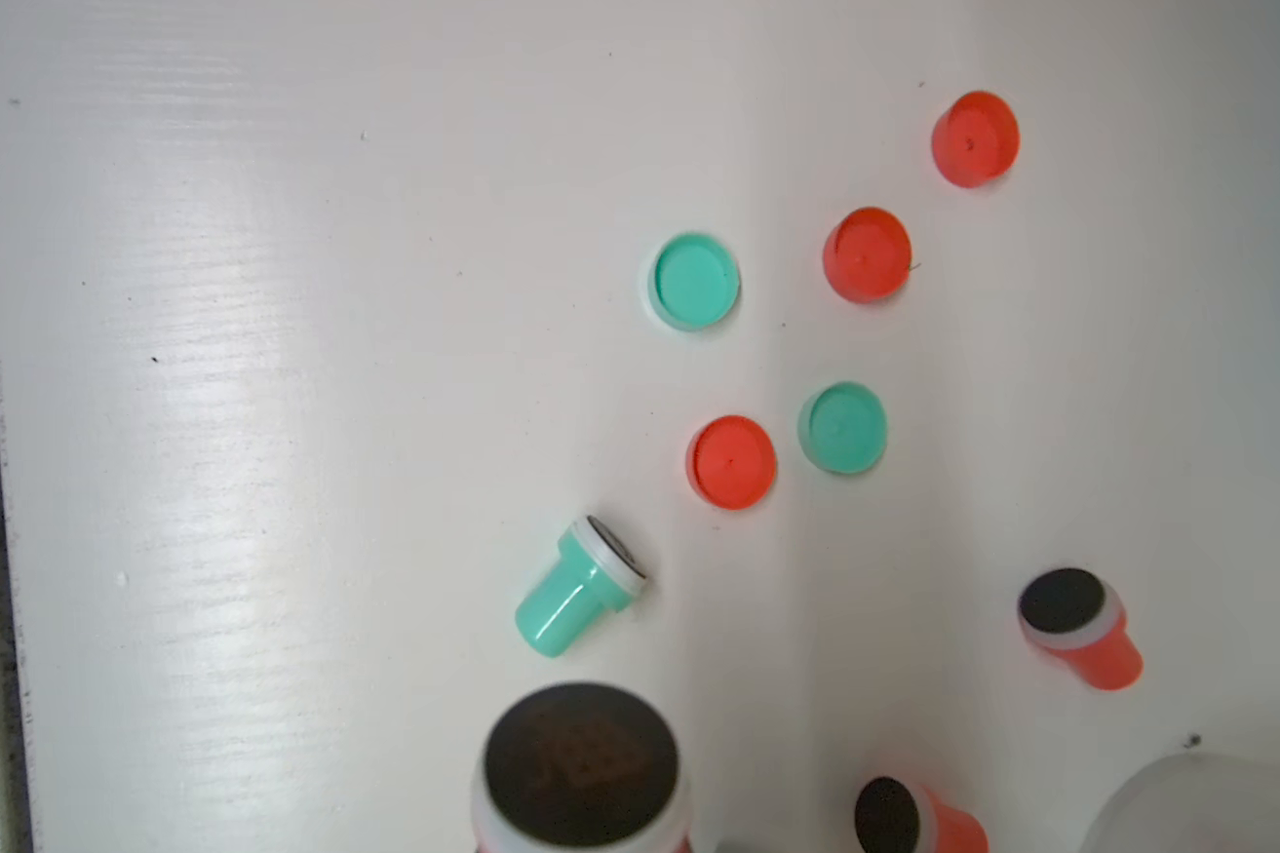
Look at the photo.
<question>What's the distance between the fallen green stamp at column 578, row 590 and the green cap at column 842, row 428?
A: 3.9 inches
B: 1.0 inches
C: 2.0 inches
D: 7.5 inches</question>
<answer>A</answer>
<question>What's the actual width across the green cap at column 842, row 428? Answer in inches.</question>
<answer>1.1 inches</answer>
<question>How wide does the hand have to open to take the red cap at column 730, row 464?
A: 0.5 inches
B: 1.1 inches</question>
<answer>B</answer>
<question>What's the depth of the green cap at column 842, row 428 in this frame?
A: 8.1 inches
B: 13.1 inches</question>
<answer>A</answer>
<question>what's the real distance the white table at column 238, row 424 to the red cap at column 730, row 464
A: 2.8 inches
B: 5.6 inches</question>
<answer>B</answer>
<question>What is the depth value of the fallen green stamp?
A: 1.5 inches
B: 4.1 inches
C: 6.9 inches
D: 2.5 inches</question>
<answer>C</answer>
